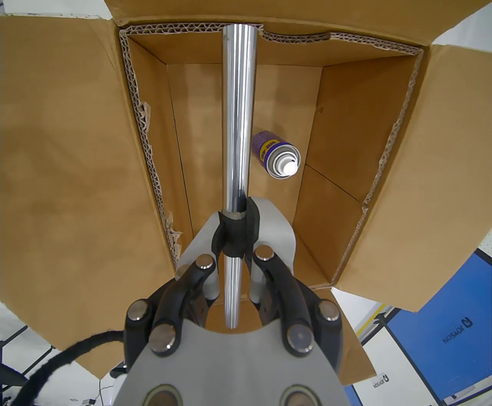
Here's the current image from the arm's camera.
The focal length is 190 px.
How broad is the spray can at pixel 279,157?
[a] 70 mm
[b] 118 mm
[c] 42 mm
c
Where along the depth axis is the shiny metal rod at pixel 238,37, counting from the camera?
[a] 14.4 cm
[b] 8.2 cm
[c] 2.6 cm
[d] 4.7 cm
b
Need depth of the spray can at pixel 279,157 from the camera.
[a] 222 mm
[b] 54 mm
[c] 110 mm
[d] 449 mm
a
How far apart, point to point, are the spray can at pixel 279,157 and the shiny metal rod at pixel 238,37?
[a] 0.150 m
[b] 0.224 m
a
